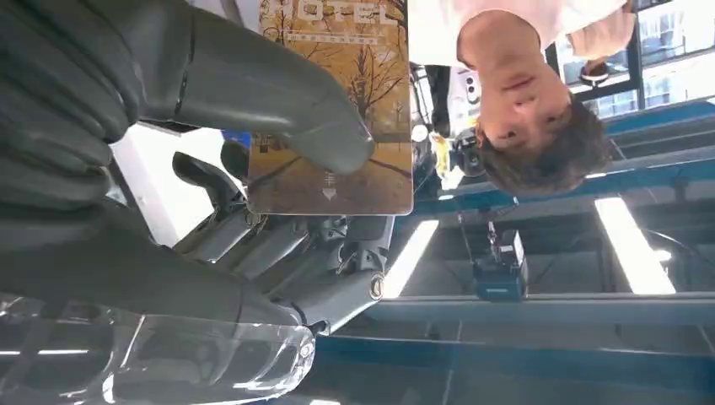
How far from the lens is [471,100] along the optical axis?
1.77 metres

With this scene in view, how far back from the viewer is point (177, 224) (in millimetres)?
3079

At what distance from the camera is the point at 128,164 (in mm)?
3060

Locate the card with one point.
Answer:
(380, 111)

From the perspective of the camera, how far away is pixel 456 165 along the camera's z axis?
1964 millimetres

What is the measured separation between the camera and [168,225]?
3.09m

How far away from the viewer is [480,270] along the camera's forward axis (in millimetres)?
2023
